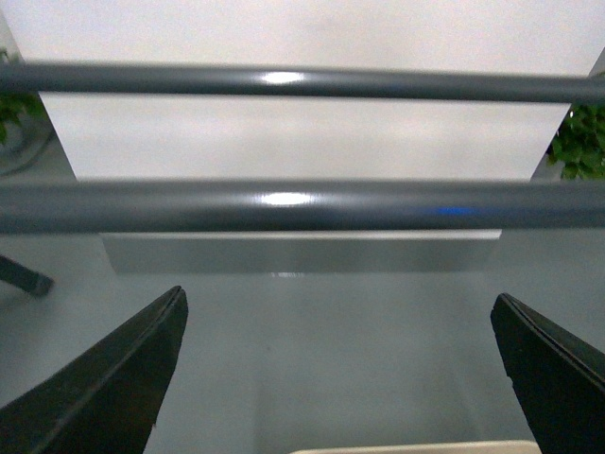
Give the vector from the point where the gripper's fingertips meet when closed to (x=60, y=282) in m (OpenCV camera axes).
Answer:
(-0.563, 0.096, 0.756)

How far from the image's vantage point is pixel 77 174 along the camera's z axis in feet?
2.258

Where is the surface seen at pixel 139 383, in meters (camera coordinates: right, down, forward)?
(-0.033, 0.031, 0.076)

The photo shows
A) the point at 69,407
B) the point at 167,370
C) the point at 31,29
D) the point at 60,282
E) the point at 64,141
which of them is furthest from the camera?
the point at 60,282

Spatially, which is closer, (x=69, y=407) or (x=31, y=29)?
(x=69, y=407)

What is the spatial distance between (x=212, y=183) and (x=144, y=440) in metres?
0.111

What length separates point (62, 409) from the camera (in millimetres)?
59

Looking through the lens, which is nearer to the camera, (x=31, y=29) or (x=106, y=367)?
(x=106, y=367)

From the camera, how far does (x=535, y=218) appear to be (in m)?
0.188

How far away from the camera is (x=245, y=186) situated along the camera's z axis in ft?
0.558

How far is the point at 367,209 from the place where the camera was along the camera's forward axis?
0.175 meters

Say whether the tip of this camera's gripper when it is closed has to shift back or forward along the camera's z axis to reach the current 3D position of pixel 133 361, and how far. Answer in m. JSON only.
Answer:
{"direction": "back", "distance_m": 0.029}

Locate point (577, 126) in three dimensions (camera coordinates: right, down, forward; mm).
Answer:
(835, -323, 1135)

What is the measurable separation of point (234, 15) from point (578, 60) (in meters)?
0.553

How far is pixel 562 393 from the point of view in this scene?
0.075m

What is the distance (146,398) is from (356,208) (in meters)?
0.121

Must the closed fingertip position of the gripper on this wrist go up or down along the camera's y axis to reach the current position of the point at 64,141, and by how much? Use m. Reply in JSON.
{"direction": "up", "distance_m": 0.175}

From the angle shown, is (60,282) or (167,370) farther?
(60,282)

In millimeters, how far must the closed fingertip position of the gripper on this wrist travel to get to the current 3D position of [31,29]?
647

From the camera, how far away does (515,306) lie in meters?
0.090

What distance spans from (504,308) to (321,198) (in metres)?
0.095

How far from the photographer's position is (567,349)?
0.247 feet

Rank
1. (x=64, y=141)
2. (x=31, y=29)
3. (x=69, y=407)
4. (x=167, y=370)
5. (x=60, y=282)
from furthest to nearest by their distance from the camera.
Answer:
(x=60, y=282), (x=64, y=141), (x=31, y=29), (x=167, y=370), (x=69, y=407)

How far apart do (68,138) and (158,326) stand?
27.26 inches

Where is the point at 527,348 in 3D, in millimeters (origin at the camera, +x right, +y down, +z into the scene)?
(51, 26, 84)

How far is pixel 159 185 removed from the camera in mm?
166
